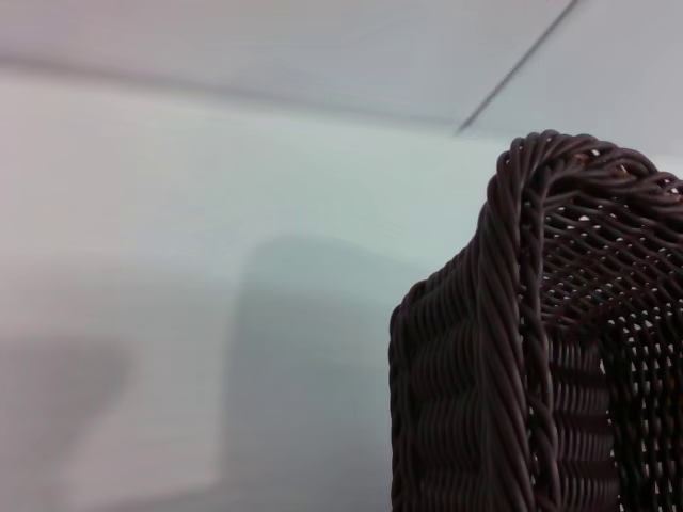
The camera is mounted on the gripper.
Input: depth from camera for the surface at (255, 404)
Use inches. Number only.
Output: 13.2
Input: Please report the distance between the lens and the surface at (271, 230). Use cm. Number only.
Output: 38.9
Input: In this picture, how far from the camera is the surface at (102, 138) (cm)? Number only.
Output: 37.3
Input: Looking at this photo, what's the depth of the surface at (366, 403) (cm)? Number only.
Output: 35.8
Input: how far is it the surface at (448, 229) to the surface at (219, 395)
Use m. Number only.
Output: 0.202
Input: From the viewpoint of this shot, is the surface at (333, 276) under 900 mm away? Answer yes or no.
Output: Yes
